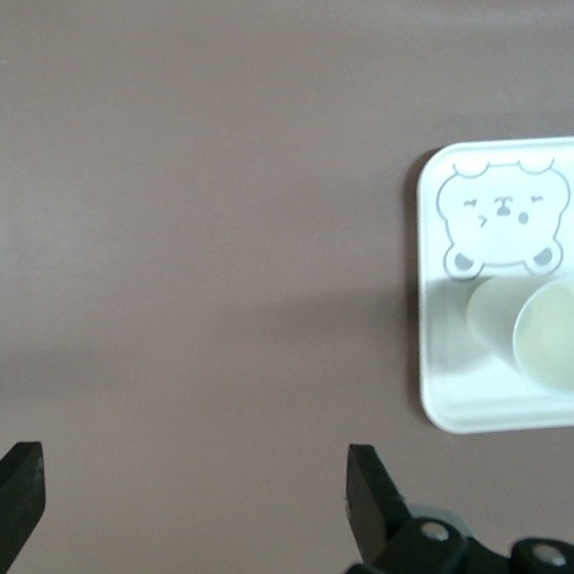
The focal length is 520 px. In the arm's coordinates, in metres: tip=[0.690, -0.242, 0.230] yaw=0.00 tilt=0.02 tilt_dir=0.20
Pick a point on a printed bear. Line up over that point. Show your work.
Printed bear: at (498, 210)
Where the gripper would land: (208, 331)
Gap right in the picture ~ 0.224 m
Gap up in the picture ~ 0.089 m
Picture right, in the arm's axes = (cos(yaw), sin(yaw)) = (cos(0.00), sin(0.00)) = (1.000, 0.000)
Picture up, in the arm's axes = (-sin(yaw), cos(yaw)) = (0.000, 1.000)
Move = gap right * picture right + gap up * picture up = 0.224 * (1.000, 0.000) + 0.089 * (0.000, 1.000) = (0.224, 0.089) m
Goal = tip + move = (0.690, -0.242) + (0.224, 0.089) = (0.914, -0.153) m
Length of the move = sqrt(0.224**2 + 0.089**2) = 0.241 m
Lined up before the move (within 0.02 m)? 0.241 >= 0.02, so no
